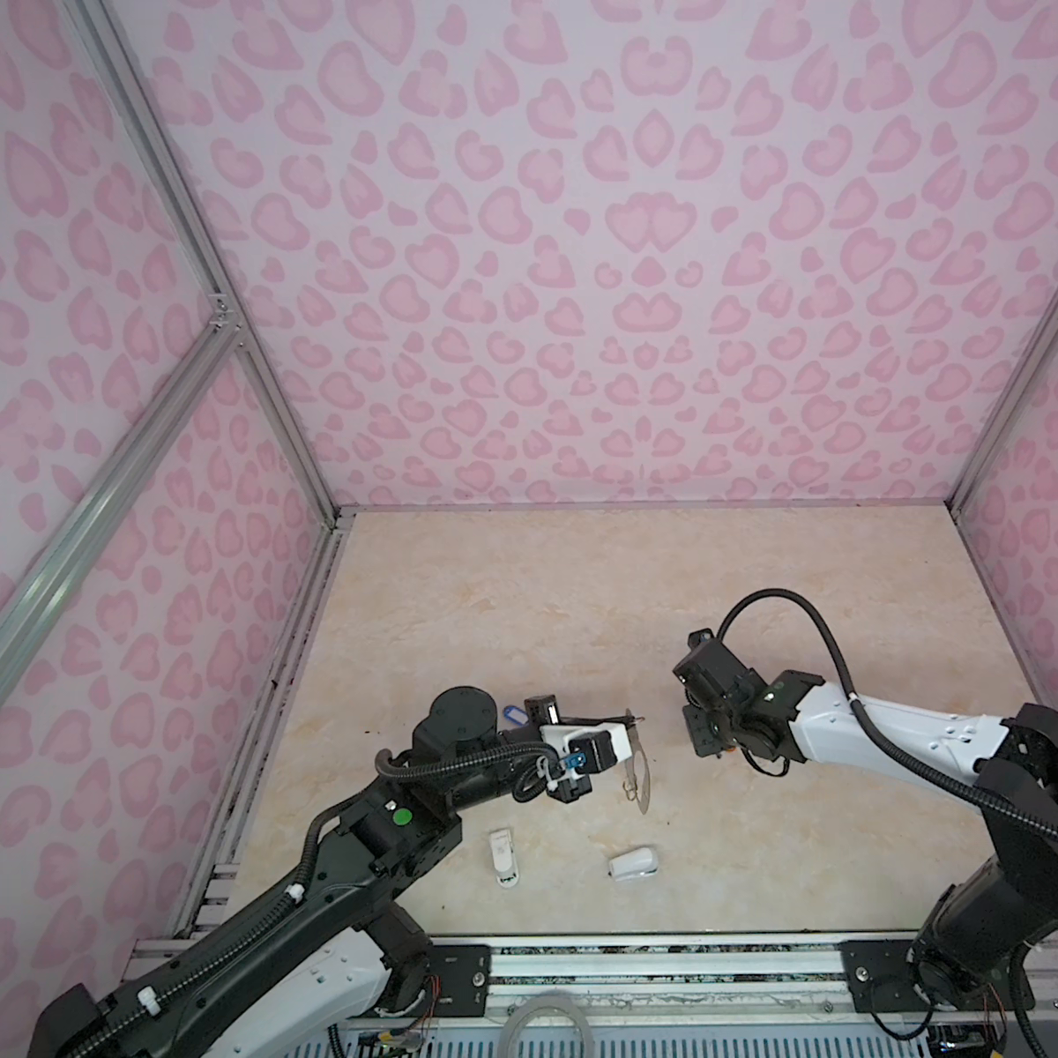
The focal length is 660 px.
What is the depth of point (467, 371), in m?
1.04
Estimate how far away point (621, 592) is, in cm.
110.5
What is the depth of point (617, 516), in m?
1.22
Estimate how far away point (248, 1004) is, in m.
0.47
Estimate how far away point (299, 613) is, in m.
1.14
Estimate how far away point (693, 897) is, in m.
0.81
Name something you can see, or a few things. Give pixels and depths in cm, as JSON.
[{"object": "aluminium frame post", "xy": [139, 102], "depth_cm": 74.0}, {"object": "aluminium diagonal frame bar", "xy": [45, 566], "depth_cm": 63.7}, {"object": "aluminium base rail", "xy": [633, 979], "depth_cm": 76.3}]
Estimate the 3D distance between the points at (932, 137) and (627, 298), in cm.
42.2
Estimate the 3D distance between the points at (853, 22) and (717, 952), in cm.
106.6
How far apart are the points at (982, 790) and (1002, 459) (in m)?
0.86
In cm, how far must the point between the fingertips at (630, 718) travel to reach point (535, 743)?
11.7
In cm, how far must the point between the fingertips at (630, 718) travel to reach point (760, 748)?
13.6
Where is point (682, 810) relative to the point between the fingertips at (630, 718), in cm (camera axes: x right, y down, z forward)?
7.5, 16.5, 18.2
